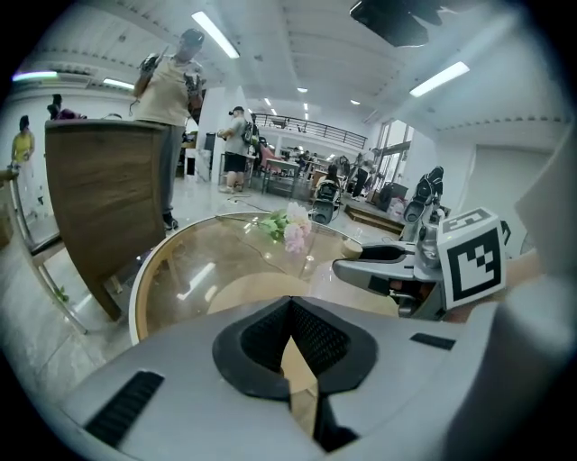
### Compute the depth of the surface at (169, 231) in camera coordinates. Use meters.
About 0.893 meters.

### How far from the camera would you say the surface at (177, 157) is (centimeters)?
Maybe 82.5 centimeters.

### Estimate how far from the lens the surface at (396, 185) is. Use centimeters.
Looks like 303.9 centimeters.

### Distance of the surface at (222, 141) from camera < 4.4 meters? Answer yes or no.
Yes

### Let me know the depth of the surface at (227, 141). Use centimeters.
Approximately 203.1 centimeters.

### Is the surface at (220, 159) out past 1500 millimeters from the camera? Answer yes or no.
Yes

